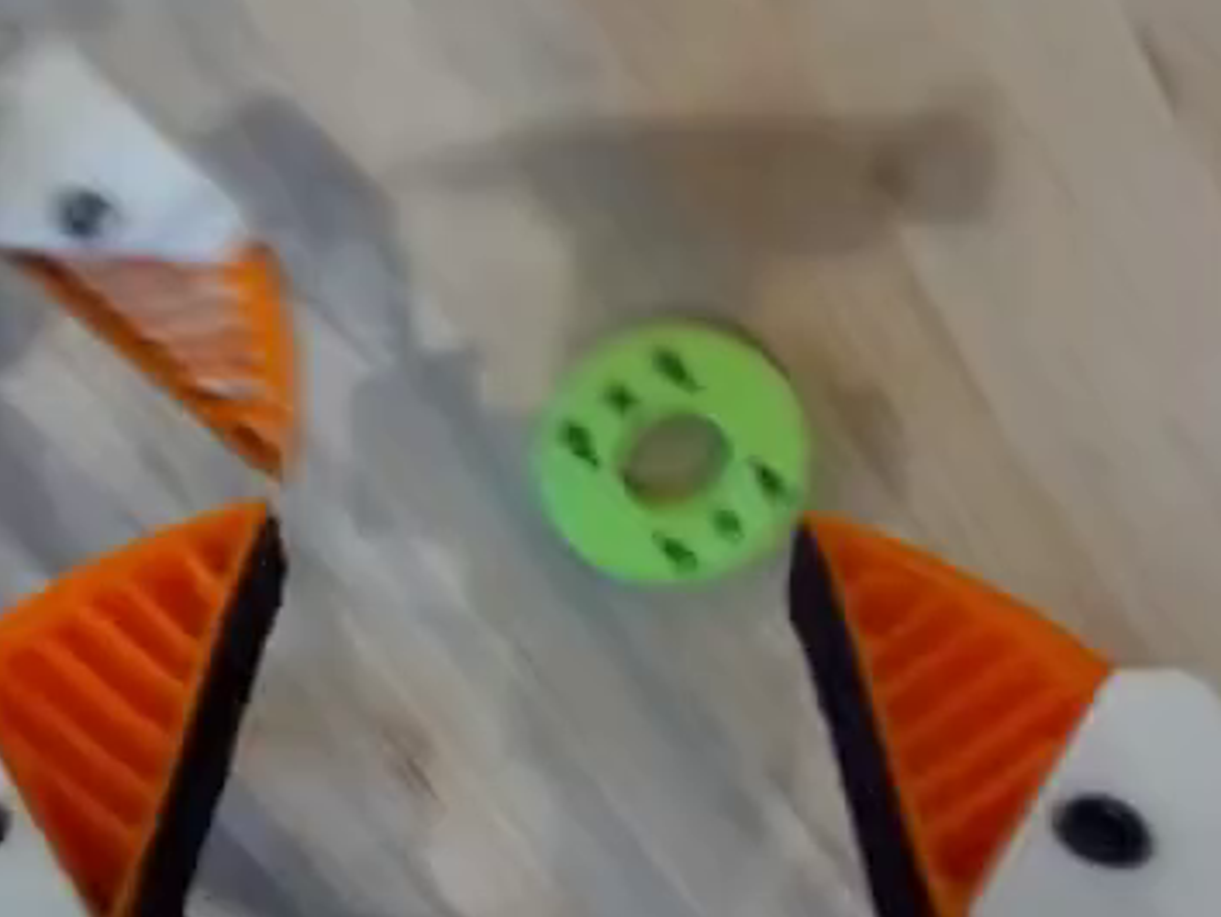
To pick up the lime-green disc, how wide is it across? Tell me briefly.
It's about 9.1 cm across.
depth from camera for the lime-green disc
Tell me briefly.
Estimated at 41.6 cm.
